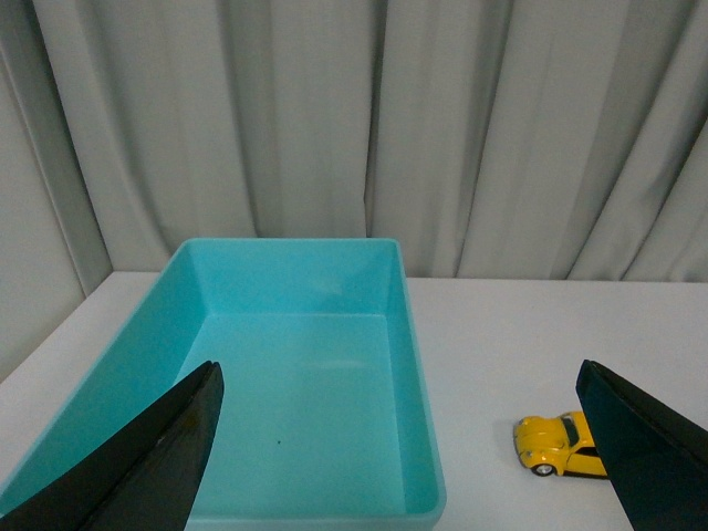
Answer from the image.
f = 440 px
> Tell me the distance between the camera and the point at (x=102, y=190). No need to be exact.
~547 mm.
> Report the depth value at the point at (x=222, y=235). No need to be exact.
~571 mm.
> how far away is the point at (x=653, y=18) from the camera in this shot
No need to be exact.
~433 mm.
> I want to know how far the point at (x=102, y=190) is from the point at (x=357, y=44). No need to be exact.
~358 mm.
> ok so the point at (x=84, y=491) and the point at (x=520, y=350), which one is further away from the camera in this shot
The point at (x=520, y=350).
